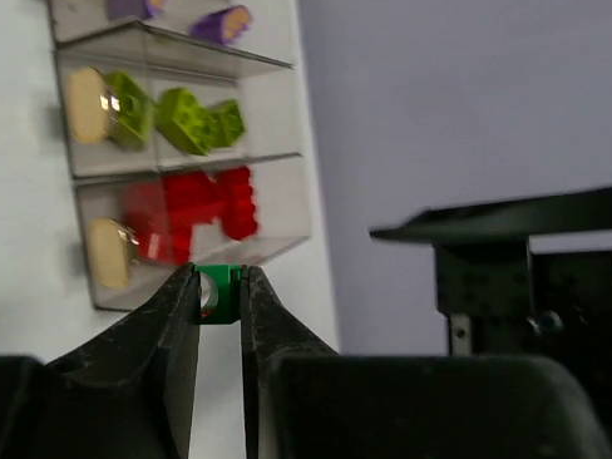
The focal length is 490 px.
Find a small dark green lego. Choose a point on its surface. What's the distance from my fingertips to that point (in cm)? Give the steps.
Where the fingertips would meet: at (221, 276), depth: about 14.9 cm
Small dark green lego: at (221, 309), depth: about 13.9 cm
Ahead = object depth - fingertip depth = 13.9 - 14.9 = -1.0 cm
Right of the fingertips: about 0.0 cm
Down from the fingertips: about 0.8 cm
Total distance = sqrt(ahead^2 + right^2 + down^2) = sqrt((-1.0)^2 + 0.0^2 + 0.8^2) = 1.3 cm
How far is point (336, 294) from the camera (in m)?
0.737
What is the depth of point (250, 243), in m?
0.465
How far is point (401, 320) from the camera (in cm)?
70.2
